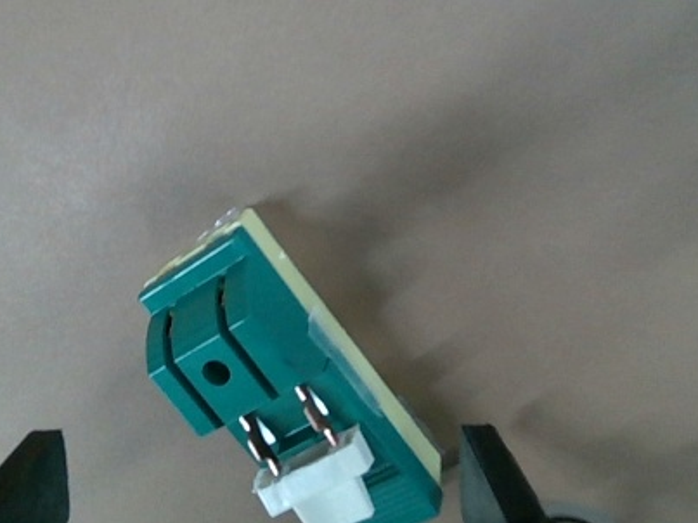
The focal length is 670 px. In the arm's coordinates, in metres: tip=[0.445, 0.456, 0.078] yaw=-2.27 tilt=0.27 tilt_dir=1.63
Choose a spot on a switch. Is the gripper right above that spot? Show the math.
Switch: at (253, 348)
Going straight down, the gripper lands at: (299, 349)
Gap right in the picture ≈ -0.012 m
Gap up in the picture ≈ 0.004 m
Picture right, in the arm's axes = (cos(yaw), sin(yaw)) = (cos(-2.27), sin(-2.27)) = (-0.644, -0.765)
Picture up, in the arm's axes = (-sin(yaw), cos(yaw)) = (0.765, -0.644)
Move = gap right × picture right + gap up × picture up = -0.012 × (-0.644, -0.765) + 0.004 × (0.765, -0.644) = (0.011, 0.007) m
New position = tip + move = (0.445, 0.456) + (0.011, 0.007) = (0.456, 0.463) m
Length of the move = √(0.011² + 0.007²) = 0.013 m
Lined up (within 0.02 m)? 0.013 < 0.02, so yes
